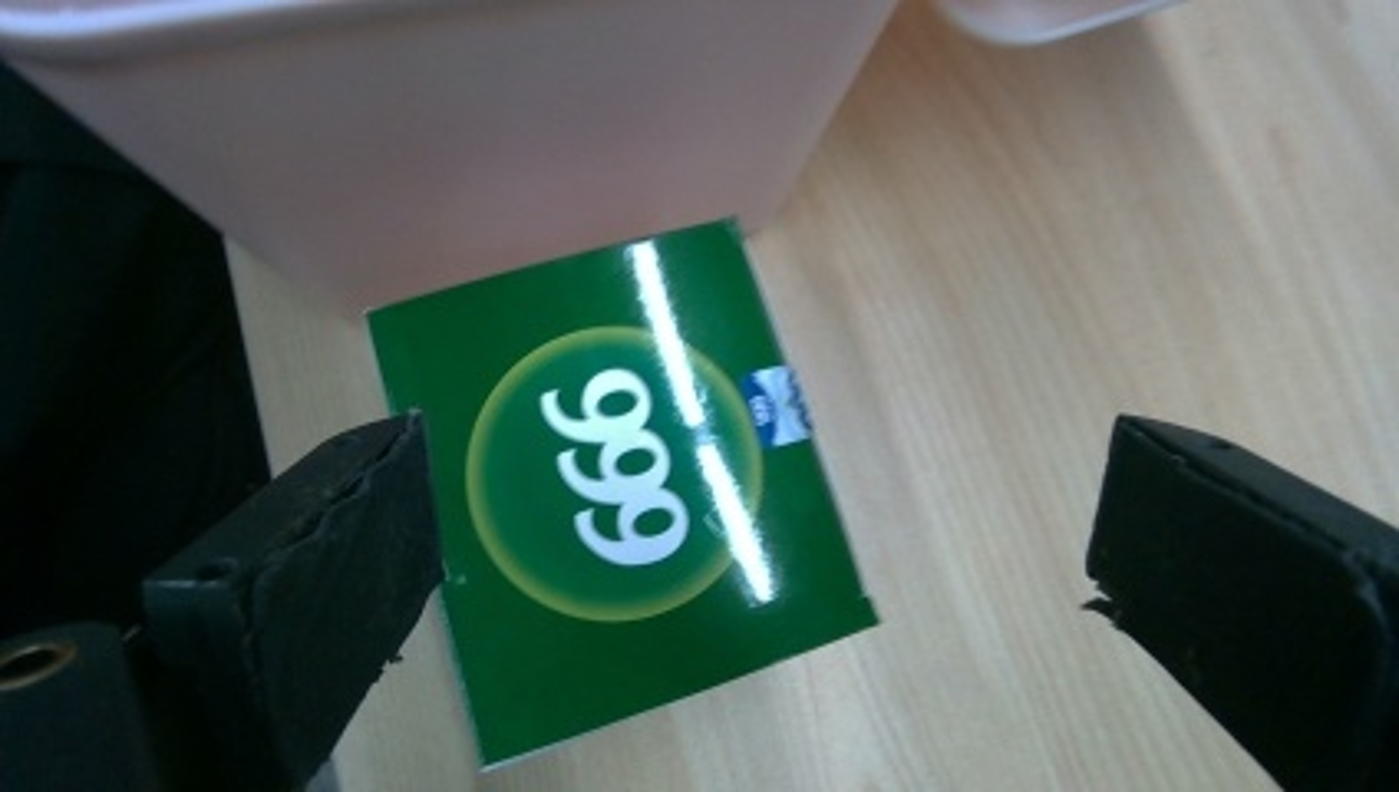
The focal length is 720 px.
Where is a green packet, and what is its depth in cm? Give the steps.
Position in the image: (654, 572)
Endpoints: (537, 264), (680, 693)
Span in the image = sqrt((680 - 537)^2 + (693 - 264)^2) = 452 px
True span: about 8.7 cm
Distance = focal length * true span / span in the image = 720 * 8.7 / 452 = 13.9 cm
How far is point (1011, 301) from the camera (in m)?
0.237
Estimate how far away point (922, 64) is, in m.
0.252
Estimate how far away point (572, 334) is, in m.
0.143
